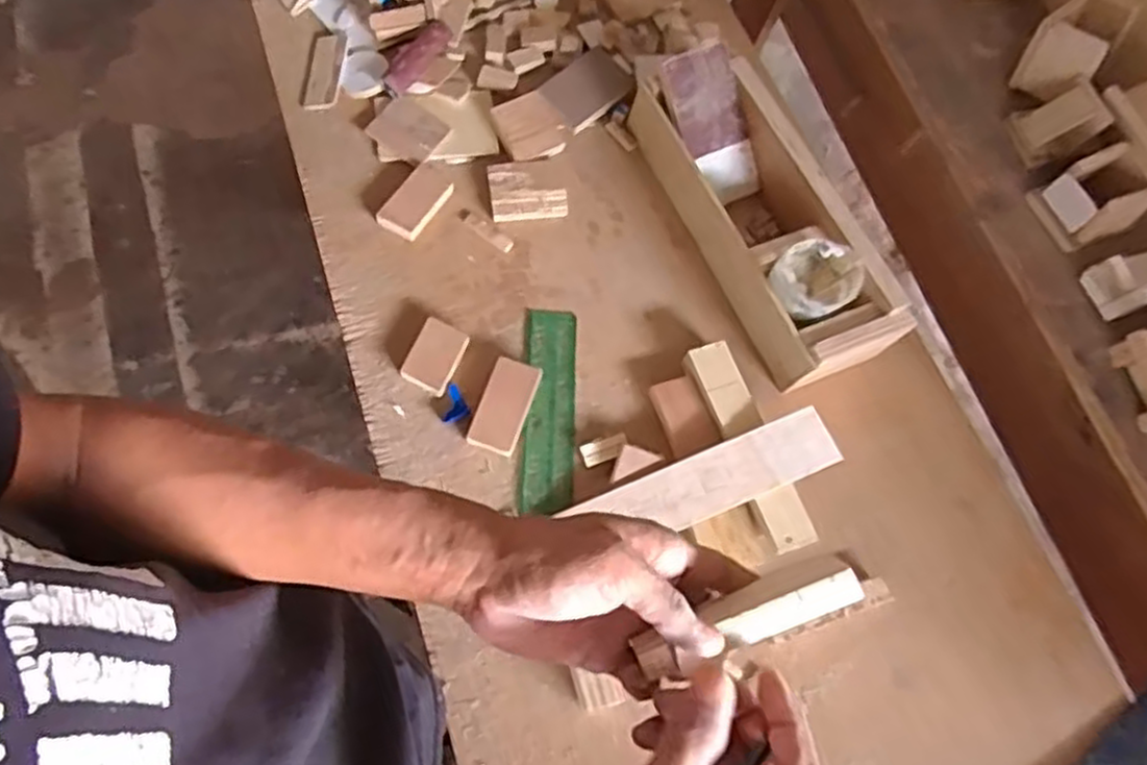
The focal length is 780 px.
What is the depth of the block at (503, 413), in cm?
69.3
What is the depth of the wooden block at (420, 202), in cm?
77.7
